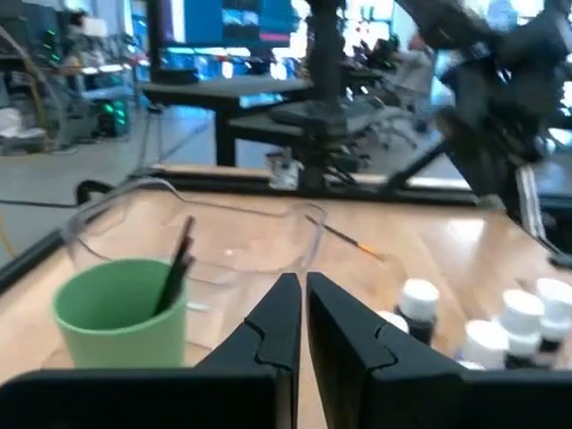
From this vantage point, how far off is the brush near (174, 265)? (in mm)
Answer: about 264 mm
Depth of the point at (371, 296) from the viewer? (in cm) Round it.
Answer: about 47 cm
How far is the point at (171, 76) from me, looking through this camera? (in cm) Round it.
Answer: about 128 cm
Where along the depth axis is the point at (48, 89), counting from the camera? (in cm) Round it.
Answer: about 417 cm
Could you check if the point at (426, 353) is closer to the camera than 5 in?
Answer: yes
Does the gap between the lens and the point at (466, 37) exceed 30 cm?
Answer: yes
